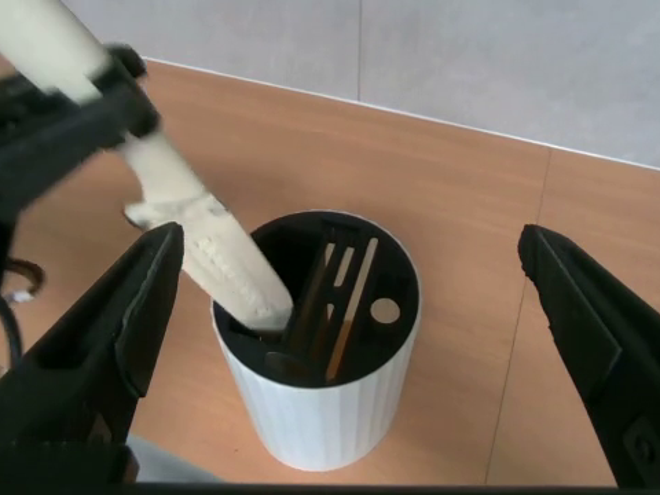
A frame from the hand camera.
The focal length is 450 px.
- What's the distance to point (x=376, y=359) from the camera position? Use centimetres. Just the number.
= 29.7
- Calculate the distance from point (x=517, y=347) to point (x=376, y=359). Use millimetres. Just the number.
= 293
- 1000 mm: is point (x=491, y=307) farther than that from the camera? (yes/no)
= no
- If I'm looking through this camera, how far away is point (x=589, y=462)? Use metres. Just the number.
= 0.442
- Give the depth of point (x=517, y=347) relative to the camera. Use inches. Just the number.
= 20.5
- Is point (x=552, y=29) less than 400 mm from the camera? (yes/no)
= no
